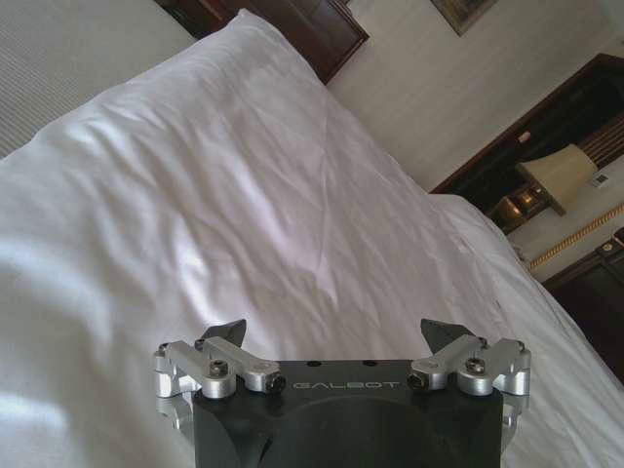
I need to know: is the surface at x=125, y=431 over 30 centimetres from the camera?
Answer:
no
camera to the surface at x=537, y=253 distance pls
Answer:
245.0 centimetres
Say the depth of the surface at x=552, y=289.
Answer:
218.2 centimetres
Where along the depth axis is the surface at x=577, y=38, counting from the camera?
Answer:
309.2 centimetres
Tell me how far into the scene the surface at x=101, y=215 sits, measured from the camera.
Answer:
29.0 centimetres
What depth would a depth sensor at the camera report for the surface at x=238, y=296?
Answer:
34.3 centimetres
